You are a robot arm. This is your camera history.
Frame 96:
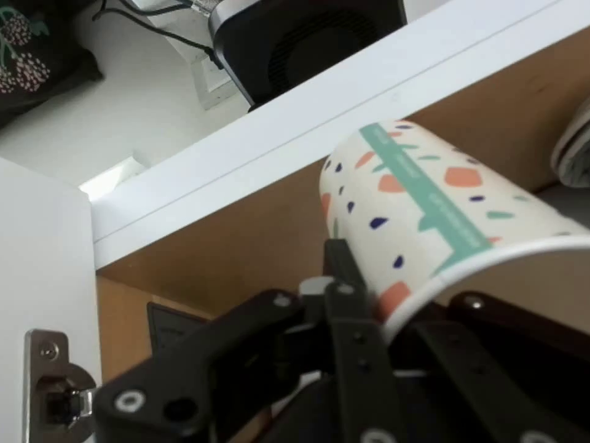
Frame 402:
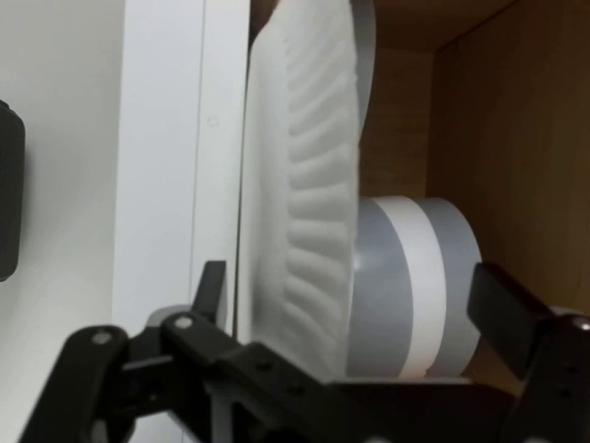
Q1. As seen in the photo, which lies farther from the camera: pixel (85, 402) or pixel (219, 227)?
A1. pixel (219, 227)

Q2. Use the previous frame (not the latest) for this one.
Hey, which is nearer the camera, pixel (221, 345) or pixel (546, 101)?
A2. pixel (221, 345)

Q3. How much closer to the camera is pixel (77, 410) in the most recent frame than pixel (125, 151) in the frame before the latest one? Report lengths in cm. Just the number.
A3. 75.6

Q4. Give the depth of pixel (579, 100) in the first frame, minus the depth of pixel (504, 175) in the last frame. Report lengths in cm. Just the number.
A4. -18.0

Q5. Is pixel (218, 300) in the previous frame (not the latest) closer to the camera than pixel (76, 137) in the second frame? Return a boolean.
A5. True

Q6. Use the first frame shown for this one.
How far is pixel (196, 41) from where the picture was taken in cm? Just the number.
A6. 75.6

